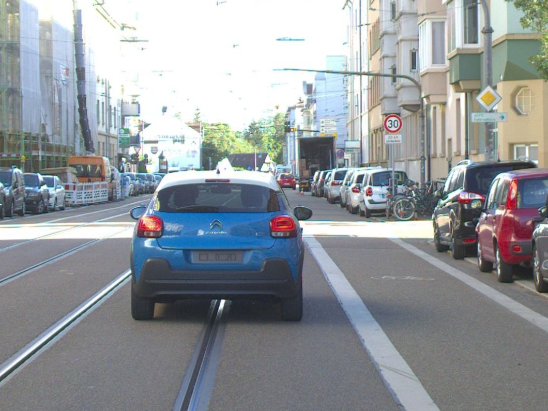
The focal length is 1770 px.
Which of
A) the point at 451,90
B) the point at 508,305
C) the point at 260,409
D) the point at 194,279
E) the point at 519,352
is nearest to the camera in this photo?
the point at 260,409

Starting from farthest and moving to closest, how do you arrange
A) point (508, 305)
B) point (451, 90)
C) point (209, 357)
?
1. point (451, 90)
2. point (508, 305)
3. point (209, 357)

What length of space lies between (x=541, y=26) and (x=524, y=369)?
39.1 meters

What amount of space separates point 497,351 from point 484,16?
44161 millimetres

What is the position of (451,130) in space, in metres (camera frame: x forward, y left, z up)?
(74.96, -7.49, 3.18)

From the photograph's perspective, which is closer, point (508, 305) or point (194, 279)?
point (194, 279)

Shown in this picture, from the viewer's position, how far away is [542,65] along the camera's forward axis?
170 ft

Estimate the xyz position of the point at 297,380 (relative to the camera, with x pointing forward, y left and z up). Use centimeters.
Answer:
(1259, -17, -124)

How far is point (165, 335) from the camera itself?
15798 millimetres

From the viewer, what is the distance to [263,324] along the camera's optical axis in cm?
1701

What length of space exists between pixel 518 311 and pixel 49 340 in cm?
599

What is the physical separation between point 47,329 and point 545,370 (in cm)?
507

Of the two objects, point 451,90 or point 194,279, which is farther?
point 451,90

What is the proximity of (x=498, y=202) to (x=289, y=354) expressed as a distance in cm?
1206

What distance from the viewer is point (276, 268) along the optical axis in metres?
16.5

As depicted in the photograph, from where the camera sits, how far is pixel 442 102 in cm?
7872

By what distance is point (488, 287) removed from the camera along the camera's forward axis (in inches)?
899

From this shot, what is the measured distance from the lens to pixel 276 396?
11847 mm

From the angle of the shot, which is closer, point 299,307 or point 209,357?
point 209,357

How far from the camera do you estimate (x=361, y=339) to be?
1571 centimetres

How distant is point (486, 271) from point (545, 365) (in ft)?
39.4

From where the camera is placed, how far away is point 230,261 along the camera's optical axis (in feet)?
54.0

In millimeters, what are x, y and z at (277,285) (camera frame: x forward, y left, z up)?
(16504, -34, -742)
